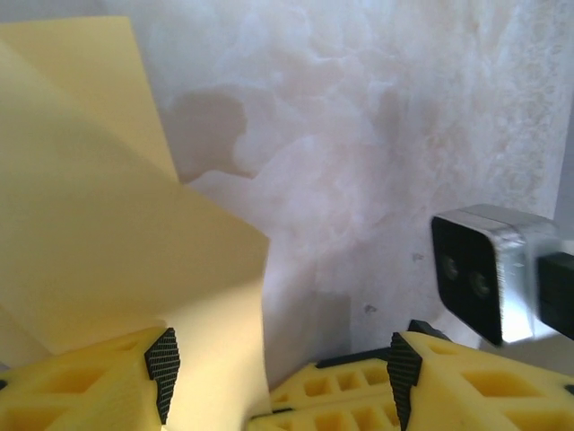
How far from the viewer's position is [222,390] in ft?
0.399

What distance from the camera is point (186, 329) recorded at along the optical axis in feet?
0.357

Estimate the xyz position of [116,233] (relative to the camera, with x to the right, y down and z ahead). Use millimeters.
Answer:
(-42, 4, 90)

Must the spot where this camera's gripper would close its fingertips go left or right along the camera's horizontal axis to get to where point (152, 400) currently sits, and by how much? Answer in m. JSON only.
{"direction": "left", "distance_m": 0.030}

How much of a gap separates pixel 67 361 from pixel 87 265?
0.077 feet

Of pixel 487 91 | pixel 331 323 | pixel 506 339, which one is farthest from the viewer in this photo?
pixel 487 91

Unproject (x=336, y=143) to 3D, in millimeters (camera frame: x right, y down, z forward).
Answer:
(23, -31, 146)

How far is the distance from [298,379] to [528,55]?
35.1cm

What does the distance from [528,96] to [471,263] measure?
0.302m

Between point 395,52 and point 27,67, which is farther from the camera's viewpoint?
point 395,52

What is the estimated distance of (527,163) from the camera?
1.209 feet

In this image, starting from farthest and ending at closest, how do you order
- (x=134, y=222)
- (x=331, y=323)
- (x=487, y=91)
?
(x=487, y=91) > (x=331, y=323) > (x=134, y=222)

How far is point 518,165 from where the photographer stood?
344 mm

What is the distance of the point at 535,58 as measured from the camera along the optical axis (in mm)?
332

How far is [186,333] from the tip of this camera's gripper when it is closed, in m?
0.034

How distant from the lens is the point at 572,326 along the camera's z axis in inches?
3.98

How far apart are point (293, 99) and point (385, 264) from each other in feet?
0.343

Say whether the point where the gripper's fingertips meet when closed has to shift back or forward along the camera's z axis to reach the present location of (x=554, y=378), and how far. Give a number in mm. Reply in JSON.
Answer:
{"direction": "back", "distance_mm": 27}

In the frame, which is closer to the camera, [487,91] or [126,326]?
[126,326]

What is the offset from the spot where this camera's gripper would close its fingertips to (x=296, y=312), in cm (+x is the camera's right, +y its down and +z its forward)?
(0.5, 0.4, 5.0)

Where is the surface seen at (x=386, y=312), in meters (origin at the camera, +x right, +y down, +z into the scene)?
(0.059, 0.053, 0.197)

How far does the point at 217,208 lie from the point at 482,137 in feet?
0.771

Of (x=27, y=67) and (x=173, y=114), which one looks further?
(x=173, y=114)

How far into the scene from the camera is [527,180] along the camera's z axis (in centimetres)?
37.8

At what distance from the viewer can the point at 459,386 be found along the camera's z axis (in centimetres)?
6.4

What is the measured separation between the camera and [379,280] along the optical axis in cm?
18.7

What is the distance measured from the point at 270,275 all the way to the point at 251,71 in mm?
70
